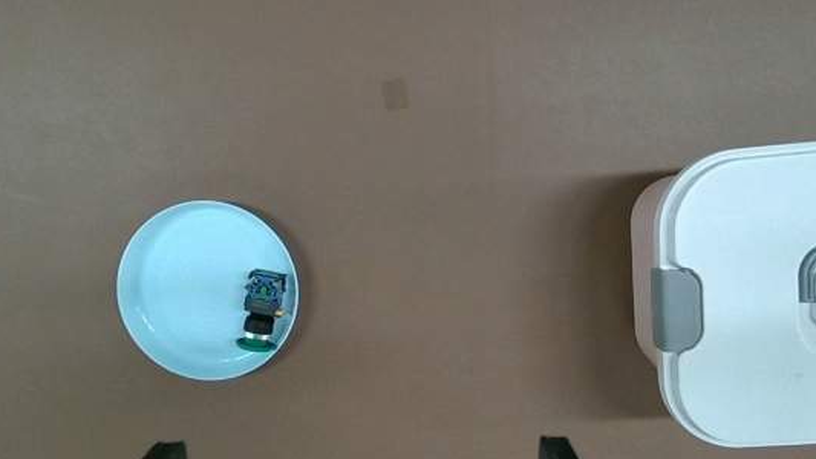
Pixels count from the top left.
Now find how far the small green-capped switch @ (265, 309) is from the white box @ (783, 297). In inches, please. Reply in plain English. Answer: The distance of the white box @ (783, 297) from the small green-capped switch @ (265, 309) is about 17.7 in.
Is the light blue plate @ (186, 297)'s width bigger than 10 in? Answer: Nope
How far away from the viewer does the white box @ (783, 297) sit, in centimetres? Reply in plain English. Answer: Along the camera's viewing axis, the white box @ (783, 297) is 45.2 cm out.
